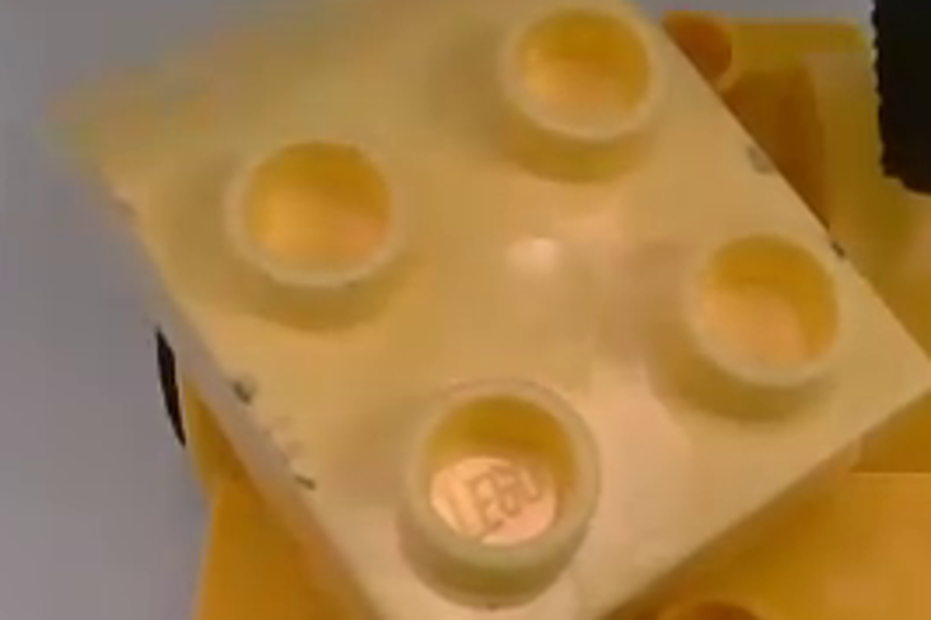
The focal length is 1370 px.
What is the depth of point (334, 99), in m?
0.078
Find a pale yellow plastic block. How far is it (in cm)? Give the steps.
Pixel: (516, 324)
Opposite edges: (233, 436), (723, 105)
Size in the image = √((723 - 233)² + (436 - 105)²) = 591 px
Physical size ≈ 3.3 cm
Distance = focal length × physical size / size in the image = 1370 × 3.3 / 591 = 7.6 cm
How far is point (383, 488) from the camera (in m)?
0.069
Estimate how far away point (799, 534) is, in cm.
9.2
